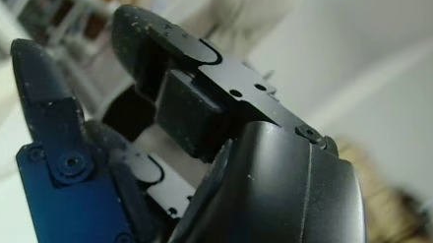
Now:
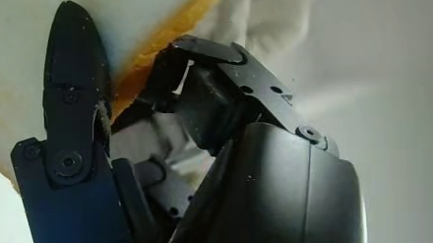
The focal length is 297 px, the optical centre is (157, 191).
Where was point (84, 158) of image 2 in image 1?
on the gripper
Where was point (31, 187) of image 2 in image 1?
on the gripper
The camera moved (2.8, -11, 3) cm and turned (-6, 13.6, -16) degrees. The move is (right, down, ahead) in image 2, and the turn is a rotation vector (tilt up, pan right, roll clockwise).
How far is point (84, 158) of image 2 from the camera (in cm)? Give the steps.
Same point in image 1: it moves with the camera, so can't triangulate
Depth: about 7.6 cm
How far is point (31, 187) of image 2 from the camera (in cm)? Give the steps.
Same point in image 1: it moves with the camera, so can't triangulate
Depth: about 7.4 cm
